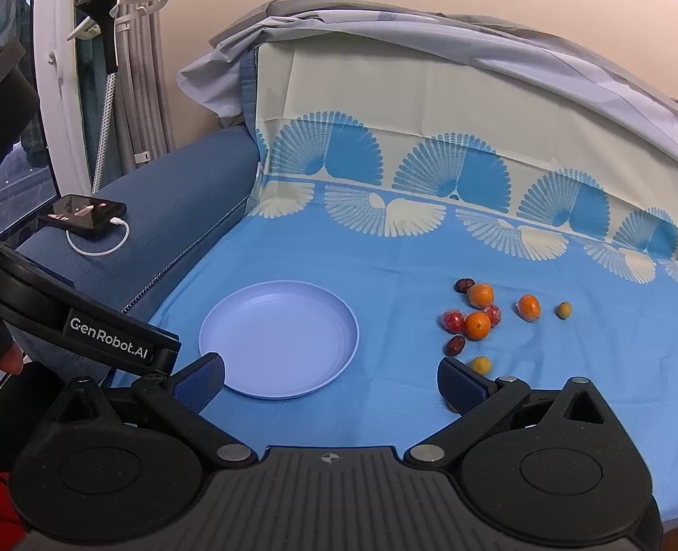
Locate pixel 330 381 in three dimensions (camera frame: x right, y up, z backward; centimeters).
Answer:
(-0.9, -12.0, -35.9)

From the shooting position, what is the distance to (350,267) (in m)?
0.55

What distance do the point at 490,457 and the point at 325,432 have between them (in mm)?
288

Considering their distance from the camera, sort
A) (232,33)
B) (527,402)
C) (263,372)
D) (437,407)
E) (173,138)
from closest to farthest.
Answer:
(527,402) < (437,407) < (263,372) < (232,33) < (173,138)

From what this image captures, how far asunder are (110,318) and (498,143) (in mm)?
748

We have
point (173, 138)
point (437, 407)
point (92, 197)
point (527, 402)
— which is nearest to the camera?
point (527, 402)

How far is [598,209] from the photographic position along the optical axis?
0.61 meters

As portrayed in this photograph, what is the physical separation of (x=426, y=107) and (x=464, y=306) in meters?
0.44

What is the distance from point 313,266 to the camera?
0.55 m

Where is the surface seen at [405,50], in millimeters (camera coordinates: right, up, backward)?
(147, 487, -579)

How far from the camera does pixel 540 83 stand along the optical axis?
0.52 meters

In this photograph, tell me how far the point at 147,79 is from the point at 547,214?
122.6 centimetres

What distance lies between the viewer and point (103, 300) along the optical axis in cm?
33.7

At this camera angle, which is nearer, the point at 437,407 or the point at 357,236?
the point at 437,407

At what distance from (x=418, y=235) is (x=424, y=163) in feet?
0.60

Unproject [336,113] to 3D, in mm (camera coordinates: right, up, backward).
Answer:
(-4, 362, -671)

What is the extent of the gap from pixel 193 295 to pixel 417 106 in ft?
1.91

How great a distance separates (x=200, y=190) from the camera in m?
0.54

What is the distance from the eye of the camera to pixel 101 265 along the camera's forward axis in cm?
33.5

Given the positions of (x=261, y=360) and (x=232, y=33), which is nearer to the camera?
(x=261, y=360)

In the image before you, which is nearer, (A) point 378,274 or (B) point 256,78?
(A) point 378,274

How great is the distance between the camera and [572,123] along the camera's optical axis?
0.55 metres

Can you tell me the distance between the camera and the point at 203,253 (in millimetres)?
558
